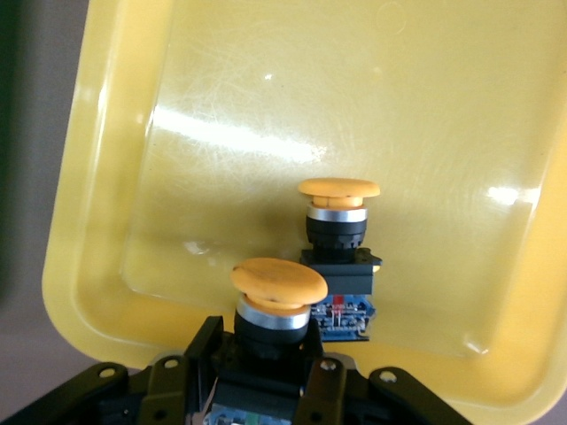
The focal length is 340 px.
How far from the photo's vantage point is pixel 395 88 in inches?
7.04

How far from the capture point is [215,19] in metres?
0.17

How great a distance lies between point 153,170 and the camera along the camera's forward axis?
174 mm

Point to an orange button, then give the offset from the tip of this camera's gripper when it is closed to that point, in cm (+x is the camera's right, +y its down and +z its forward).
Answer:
(277, 285), offset (0.8, -3.4, -3.8)

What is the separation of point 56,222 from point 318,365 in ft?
0.41

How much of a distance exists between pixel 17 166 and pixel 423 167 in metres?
0.21

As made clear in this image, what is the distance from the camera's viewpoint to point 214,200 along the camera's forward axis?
0.18m

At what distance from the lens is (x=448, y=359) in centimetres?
19.8

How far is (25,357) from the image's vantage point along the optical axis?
0.594ft

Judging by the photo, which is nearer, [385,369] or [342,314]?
[385,369]

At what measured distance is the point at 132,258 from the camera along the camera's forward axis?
17.9 cm

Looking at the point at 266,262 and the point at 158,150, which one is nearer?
the point at 266,262

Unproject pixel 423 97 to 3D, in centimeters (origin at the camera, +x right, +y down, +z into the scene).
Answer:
(7.3, -6.2, 18.1)

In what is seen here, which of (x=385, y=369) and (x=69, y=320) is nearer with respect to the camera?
(x=385, y=369)

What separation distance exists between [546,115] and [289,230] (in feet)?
0.51

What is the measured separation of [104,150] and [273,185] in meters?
0.08

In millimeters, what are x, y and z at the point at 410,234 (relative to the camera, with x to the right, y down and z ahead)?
(69, 11, 189)

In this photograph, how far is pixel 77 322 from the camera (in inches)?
6.10
